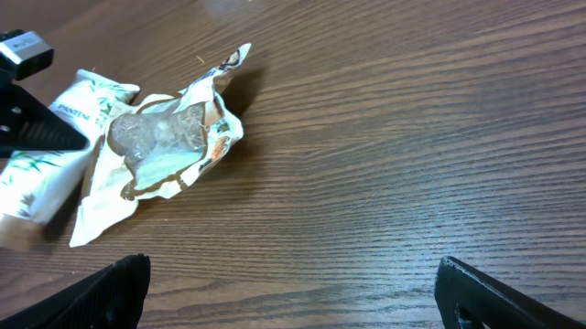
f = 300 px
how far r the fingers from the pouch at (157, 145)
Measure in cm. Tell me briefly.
approx 19cm
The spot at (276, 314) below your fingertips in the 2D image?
yes
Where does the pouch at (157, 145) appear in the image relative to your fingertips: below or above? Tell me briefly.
The pouch at (157, 145) appears above the fingertips in the image.
